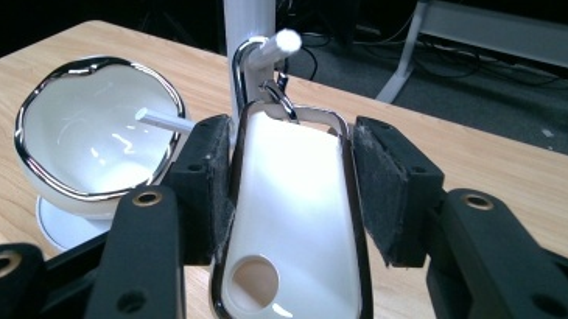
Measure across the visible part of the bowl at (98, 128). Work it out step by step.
Real size ~ 12.5 cm
Opposite edges: (39, 191), (157, 73)
Apparent size = sqrt((157 - 39)**2 + (191 - 73)**2) = 167 px
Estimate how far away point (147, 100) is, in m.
0.306
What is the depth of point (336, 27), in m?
1.846
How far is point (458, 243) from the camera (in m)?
0.062
